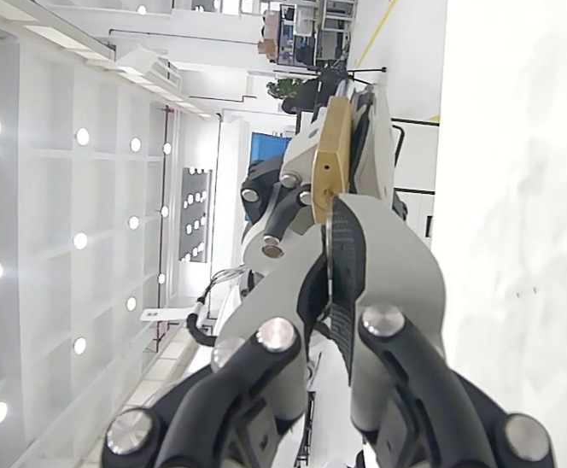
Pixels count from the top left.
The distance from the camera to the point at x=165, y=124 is 704.4 cm.
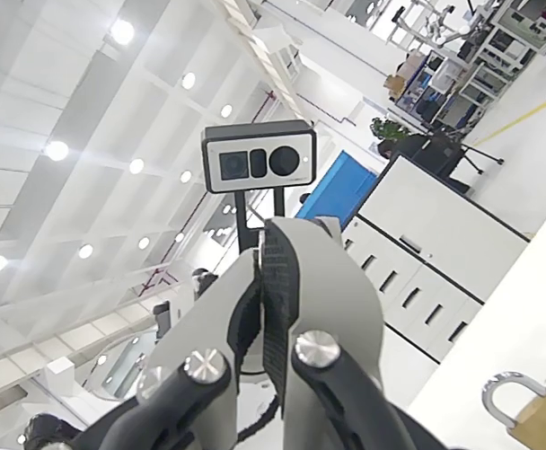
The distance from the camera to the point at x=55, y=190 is 461.3 cm.
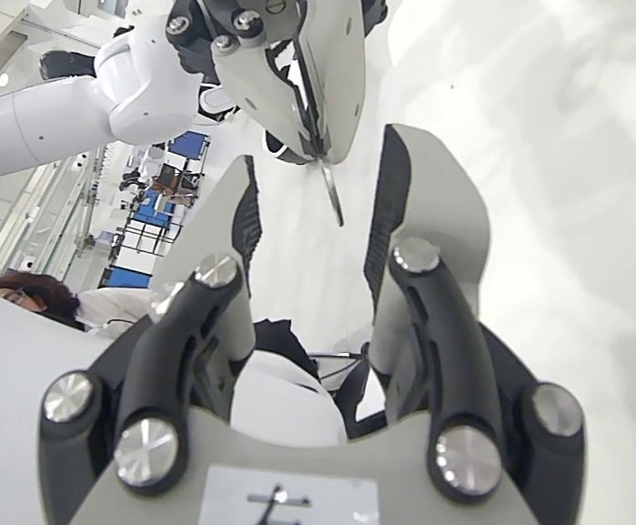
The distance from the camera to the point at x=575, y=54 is 24.6 cm.
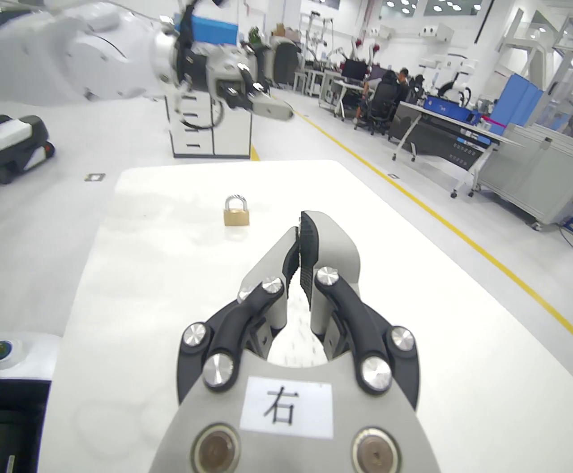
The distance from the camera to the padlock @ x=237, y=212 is 38.4 cm.
